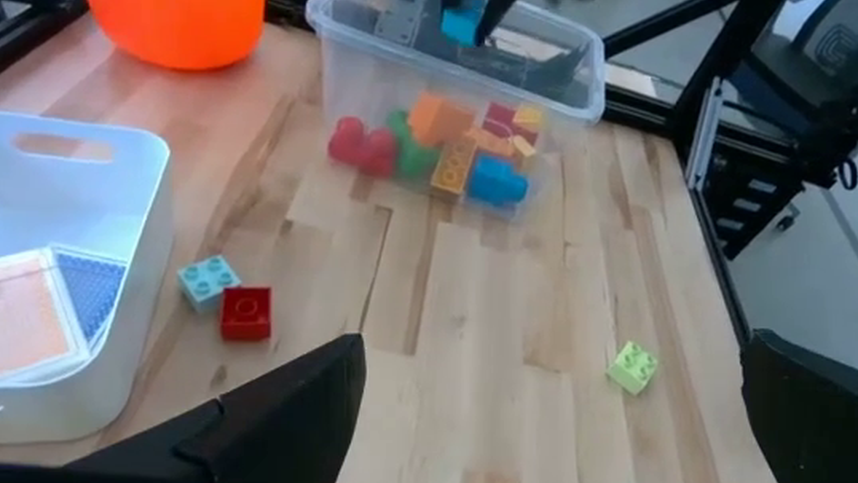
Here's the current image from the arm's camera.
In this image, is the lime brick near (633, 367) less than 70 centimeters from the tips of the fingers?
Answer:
yes
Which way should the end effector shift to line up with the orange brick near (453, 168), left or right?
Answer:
That's left.
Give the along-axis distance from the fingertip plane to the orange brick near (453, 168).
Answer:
Approximately 41.1 centimeters.
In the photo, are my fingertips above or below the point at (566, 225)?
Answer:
In the photo, the fingertips are below the point at (566, 225).
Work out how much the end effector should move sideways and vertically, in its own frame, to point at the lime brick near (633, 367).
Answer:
It's 10.0 centimeters to the right and 17.6 centimeters down.
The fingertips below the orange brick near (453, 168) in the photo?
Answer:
Yes.
